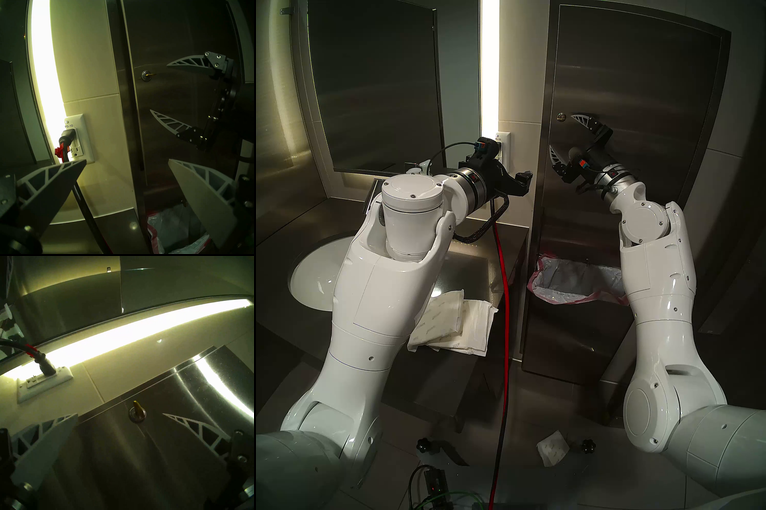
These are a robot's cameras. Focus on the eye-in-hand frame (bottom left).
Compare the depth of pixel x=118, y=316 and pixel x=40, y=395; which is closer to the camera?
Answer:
pixel x=40, y=395
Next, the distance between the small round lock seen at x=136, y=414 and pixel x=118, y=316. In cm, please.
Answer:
22.4 cm
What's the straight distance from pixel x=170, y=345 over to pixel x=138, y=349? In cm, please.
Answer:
8.1 cm
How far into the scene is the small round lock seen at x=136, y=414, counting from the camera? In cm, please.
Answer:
19.5 cm
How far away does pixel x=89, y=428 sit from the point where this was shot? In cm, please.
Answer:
18.3 cm
